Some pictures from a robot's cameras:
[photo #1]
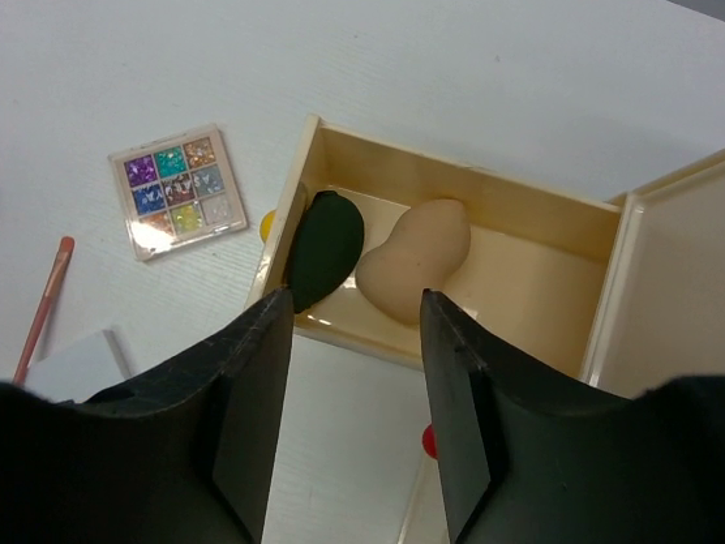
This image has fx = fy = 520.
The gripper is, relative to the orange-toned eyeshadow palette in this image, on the right.
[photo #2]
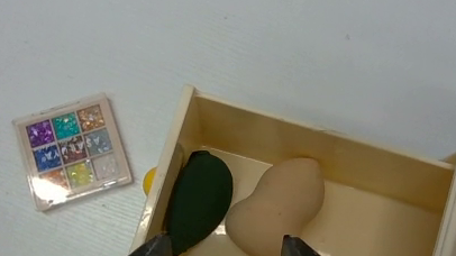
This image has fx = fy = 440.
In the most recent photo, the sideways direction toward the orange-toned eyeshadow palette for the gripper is left.
